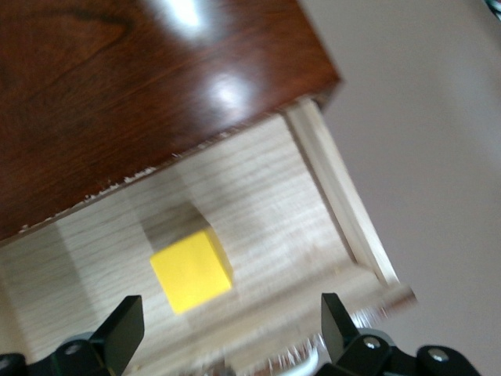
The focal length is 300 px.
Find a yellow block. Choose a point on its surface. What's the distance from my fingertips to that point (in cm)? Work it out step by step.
Where the fingertips would meet: pixel (232, 299), depth ~ 16.4 cm
Yellow block: pixel (192, 268), depth ~ 22.4 cm
Ahead = object depth - fingertip depth = 22.4 - 16.4 = 6.0 cm
Right of the fingertips ~ -3.4 cm
Down from the fingertips ~ -0.1 cm
Total distance = sqrt(ahead**2 + right**2 + down**2) = sqrt(6.0**2 + (-3.4)**2 + (-0.1)**2) = 6.9 cm
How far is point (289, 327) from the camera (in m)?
0.243
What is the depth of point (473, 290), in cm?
39.4
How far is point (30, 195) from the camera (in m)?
0.194
